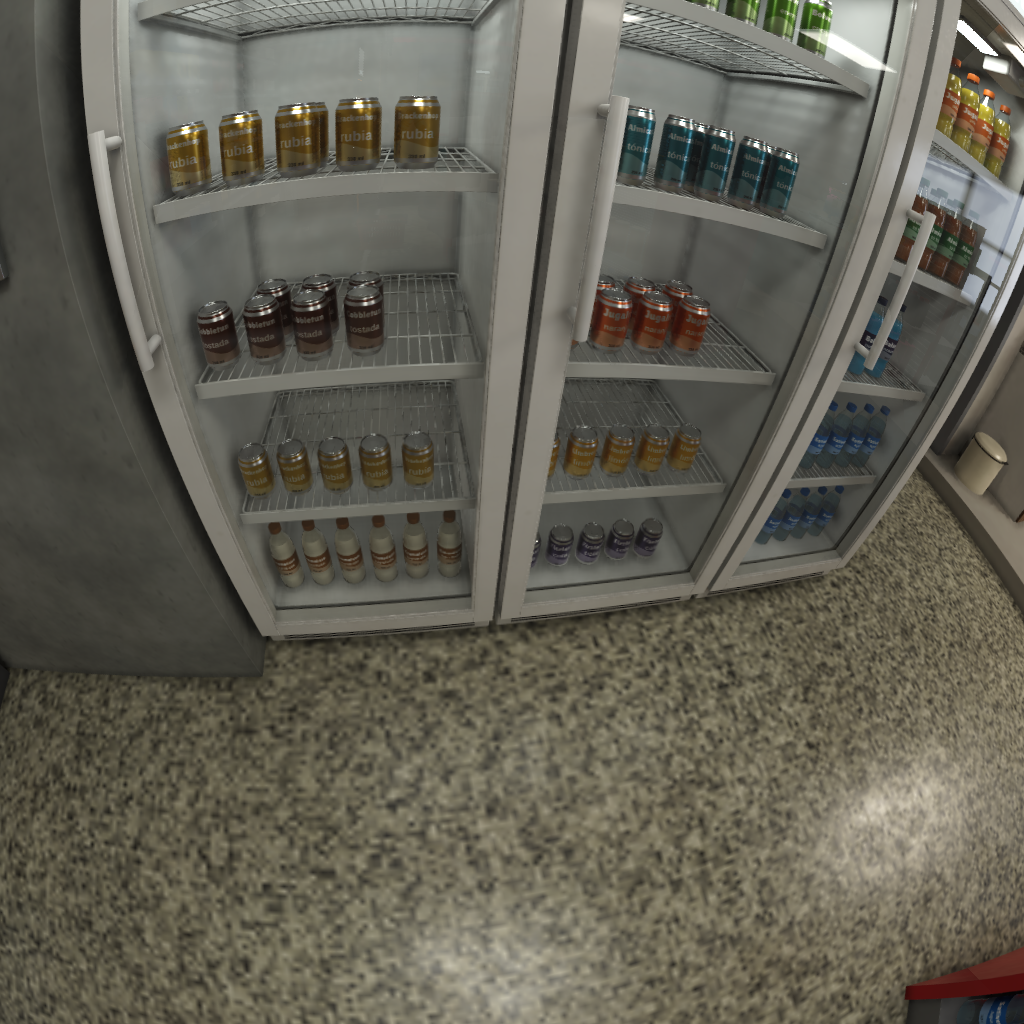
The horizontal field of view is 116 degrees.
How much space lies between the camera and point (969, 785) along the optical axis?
1007 mm

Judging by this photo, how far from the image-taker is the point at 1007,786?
973mm

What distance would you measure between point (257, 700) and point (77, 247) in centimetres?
110.9

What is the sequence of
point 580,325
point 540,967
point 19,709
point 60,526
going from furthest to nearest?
1. point 19,709
2. point 540,967
3. point 60,526
4. point 580,325

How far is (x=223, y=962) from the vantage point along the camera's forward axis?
65.9 cm

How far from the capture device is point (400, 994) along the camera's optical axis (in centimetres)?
69.3

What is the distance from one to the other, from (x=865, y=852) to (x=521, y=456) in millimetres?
1404

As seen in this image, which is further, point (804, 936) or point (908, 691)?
point (908, 691)

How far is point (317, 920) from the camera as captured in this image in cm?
78.6

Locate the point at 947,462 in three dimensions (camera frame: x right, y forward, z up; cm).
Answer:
(254.2, 216.6, 28.9)

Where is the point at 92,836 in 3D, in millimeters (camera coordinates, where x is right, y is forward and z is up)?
(-1062, 769, -822)

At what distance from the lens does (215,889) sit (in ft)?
2.562

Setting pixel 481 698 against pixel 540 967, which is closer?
pixel 540 967

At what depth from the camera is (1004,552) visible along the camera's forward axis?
1.679 meters

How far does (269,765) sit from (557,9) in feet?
4.962

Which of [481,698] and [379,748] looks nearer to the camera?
[379,748]

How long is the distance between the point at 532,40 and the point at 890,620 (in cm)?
200.3

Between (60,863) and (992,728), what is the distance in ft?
9.785

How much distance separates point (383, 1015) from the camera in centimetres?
65.0

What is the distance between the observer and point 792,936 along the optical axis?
78.2 cm

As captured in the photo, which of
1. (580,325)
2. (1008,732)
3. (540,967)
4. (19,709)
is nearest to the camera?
(580,325)

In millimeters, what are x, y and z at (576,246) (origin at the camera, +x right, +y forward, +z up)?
(89, 624, 364)

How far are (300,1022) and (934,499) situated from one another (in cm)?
329.6
